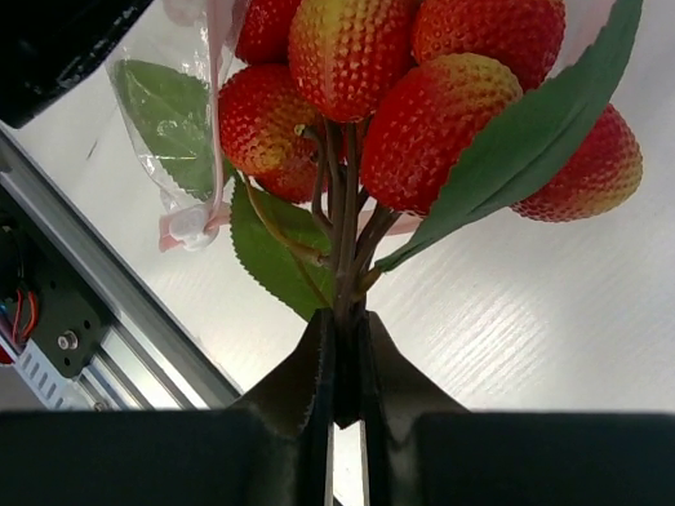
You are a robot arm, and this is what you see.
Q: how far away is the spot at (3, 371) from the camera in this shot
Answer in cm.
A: around 41.4 cm
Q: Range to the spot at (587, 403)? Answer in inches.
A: around 8.9 in
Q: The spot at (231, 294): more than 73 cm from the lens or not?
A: no
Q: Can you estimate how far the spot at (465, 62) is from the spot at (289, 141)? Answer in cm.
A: around 5.8 cm
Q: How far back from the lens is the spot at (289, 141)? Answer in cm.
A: around 15.0 cm
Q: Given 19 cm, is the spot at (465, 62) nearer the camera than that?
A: yes
